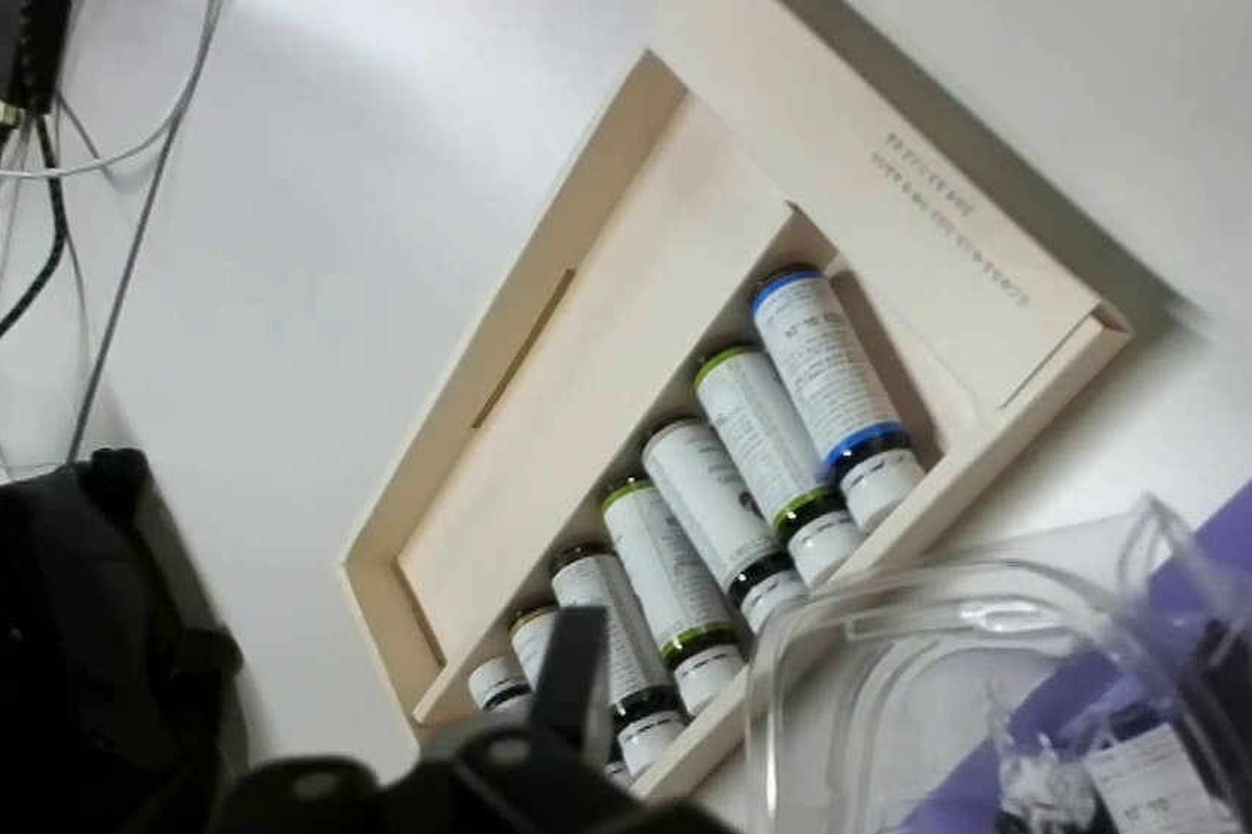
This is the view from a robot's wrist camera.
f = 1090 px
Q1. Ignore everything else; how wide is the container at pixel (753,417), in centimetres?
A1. About 2 cm.

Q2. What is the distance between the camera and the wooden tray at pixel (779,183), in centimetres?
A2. It's about 30 cm away.

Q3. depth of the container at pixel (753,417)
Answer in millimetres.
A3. Estimated at 312 mm.

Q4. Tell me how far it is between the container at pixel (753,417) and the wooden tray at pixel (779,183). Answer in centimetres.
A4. Close to 7 cm.

